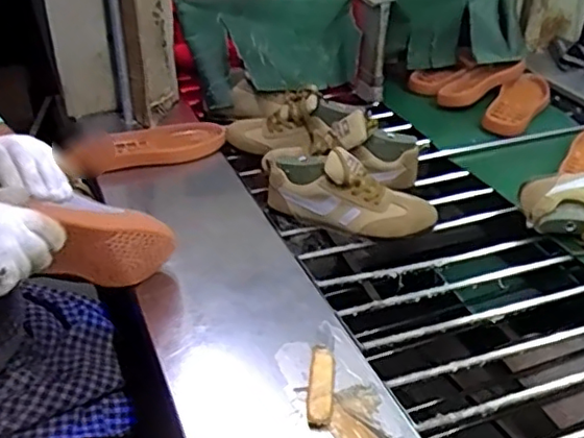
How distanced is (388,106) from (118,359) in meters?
0.81

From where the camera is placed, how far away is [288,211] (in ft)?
3.44

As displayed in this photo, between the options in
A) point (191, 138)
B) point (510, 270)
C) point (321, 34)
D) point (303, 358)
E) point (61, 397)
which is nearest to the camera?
point (303, 358)

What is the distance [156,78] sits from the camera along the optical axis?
131.0 cm

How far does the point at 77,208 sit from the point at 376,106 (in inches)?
33.81

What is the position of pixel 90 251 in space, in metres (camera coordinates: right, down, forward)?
(-0.245, 0.040, 0.762)

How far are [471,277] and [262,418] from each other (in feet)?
1.44

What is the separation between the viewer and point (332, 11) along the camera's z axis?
4.521 ft

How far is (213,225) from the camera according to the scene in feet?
3.41

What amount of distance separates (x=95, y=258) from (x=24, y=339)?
267mm

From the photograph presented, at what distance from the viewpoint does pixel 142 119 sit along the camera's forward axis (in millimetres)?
1317

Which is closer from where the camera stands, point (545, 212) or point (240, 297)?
point (240, 297)

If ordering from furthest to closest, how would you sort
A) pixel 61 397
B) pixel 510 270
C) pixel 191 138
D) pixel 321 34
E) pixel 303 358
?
pixel 321 34 → pixel 191 138 → pixel 510 270 → pixel 61 397 → pixel 303 358

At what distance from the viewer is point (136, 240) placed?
0.80m

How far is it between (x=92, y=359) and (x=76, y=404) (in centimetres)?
8.9

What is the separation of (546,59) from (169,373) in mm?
1301

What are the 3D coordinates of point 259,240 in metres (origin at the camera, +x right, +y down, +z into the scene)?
(-0.052, 0.034, 0.988)

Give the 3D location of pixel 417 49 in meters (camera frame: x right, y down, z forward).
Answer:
(0.290, -0.391, 1.524)

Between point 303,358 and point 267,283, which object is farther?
point 267,283

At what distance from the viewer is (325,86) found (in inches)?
56.48

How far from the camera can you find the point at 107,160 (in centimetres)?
117.4

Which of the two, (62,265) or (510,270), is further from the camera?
(510,270)

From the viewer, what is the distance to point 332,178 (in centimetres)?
100.4
